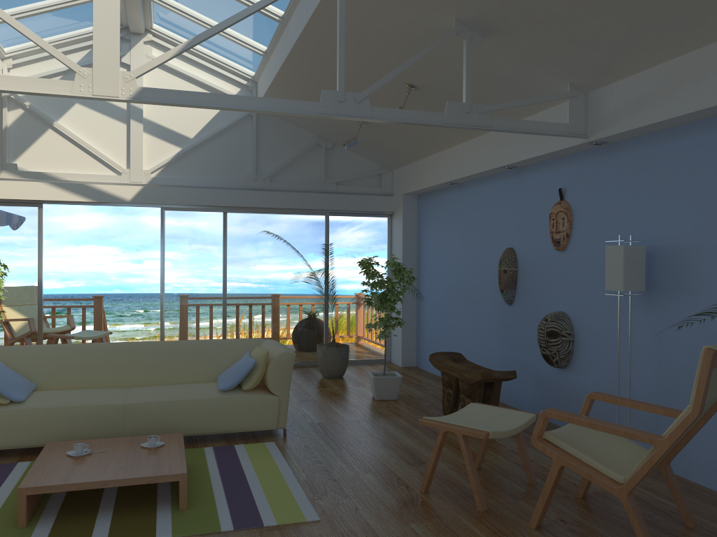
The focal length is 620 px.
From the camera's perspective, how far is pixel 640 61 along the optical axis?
3.84 metres

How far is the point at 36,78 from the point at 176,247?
413 centimetres

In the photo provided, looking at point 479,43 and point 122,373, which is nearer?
point 479,43

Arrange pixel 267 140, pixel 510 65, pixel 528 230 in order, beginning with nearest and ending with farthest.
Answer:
pixel 510 65 → pixel 528 230 → pixel 267 140

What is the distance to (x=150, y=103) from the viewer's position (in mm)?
3555

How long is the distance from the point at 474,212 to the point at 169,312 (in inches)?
148

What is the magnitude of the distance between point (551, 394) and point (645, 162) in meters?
2.06

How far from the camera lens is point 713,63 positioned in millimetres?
3422

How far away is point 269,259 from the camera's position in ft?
25.4

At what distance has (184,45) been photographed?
361 cm

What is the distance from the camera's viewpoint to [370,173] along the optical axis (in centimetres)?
811

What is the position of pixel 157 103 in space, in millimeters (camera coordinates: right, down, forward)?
(-1148, -948, 3555)

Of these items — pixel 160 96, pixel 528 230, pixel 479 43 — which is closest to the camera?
pixel 160 96

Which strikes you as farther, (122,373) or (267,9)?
(267,9)

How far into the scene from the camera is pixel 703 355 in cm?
258

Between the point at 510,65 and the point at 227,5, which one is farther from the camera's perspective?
the point at 227,5

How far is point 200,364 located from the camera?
5099 millimetres

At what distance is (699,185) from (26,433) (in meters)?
4.57

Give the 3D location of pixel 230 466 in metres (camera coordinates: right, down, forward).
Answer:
(-0.82, 1.27, 3.98)

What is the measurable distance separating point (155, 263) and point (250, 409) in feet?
32.3

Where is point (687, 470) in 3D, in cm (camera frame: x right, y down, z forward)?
(203, 125, 383)

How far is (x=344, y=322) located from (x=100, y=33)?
522 centimetres

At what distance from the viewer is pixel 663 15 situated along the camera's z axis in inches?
132
